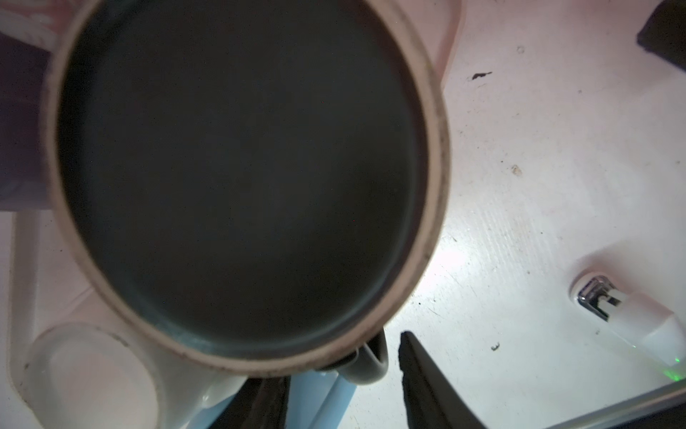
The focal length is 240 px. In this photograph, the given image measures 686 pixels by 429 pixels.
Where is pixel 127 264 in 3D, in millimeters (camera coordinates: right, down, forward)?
(-59, 14, 65)

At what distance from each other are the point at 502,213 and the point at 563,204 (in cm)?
4.0

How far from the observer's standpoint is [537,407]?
18.4cm

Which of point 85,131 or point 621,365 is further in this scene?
point 621,365

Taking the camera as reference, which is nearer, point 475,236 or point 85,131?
point 85,131

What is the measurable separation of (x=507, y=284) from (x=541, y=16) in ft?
0.535

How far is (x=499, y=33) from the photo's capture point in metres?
0.150

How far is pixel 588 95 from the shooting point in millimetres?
152

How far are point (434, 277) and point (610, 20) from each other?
0.183 m

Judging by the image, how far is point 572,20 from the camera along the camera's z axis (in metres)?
0.146

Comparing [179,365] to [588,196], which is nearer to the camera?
[179,365]

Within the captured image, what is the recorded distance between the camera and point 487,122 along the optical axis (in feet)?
0.518

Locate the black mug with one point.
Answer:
[241,167]

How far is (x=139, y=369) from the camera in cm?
7.9

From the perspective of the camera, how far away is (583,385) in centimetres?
17.9

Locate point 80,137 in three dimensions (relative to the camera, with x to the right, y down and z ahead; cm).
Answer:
(-6.7, -1.7, 6.0)

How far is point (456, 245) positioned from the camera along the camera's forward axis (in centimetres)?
17.1

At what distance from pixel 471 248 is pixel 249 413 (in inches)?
6.30
